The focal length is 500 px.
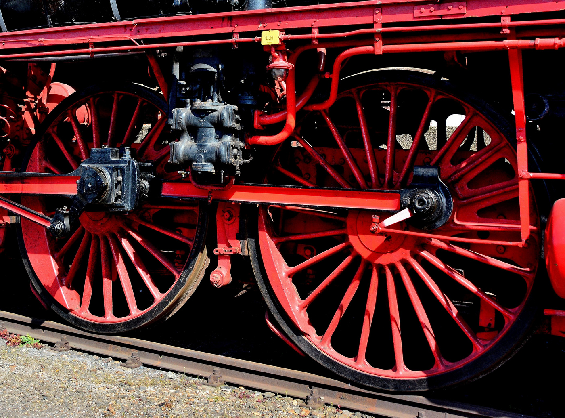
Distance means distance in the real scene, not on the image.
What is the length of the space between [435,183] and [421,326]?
0.93 metres

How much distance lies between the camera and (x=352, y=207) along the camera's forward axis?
3.16 metres

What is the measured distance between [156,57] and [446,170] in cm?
215

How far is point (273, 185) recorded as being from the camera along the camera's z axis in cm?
333

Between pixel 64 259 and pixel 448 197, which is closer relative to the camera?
pixel 448 197

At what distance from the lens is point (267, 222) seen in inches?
142

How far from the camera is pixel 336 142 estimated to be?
378cm

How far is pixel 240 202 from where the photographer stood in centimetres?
341

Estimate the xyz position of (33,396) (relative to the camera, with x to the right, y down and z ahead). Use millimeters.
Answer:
(-1685, 1266, 3400)

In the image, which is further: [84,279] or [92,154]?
[84,279]

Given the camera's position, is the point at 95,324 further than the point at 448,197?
Yes

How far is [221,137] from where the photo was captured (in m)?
3.19

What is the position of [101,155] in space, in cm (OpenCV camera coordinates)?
(-136, -40, 378)

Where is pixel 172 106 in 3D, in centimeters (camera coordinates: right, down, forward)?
(-76, -71, 349)

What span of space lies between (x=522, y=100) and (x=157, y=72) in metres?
2.35

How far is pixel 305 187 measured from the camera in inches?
129

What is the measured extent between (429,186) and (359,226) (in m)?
0.54

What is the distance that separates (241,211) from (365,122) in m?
1.06

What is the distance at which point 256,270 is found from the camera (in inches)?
141

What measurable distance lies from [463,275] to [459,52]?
157cm

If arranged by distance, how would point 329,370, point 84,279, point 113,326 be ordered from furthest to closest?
point 84,279
point 113,326
point 329,370

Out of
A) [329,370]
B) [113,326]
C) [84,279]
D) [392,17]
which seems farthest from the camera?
[84,279]

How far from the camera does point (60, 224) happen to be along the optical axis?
377 centimetres
